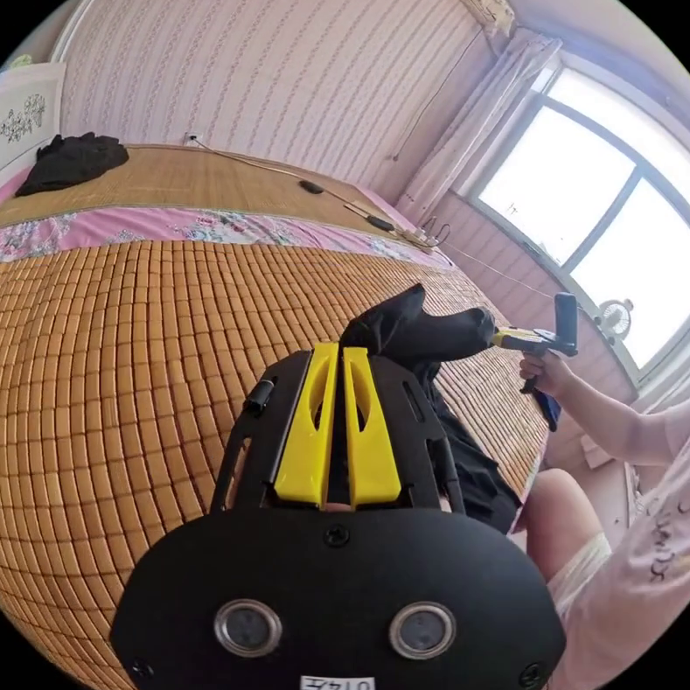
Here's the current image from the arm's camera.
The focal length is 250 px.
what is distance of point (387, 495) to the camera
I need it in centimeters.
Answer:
6.0 centimeters.
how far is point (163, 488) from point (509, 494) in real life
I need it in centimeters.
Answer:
57.7 centimeters.
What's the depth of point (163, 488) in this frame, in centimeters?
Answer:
18.7 centimeters.
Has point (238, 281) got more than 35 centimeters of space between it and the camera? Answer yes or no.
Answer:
Yes.
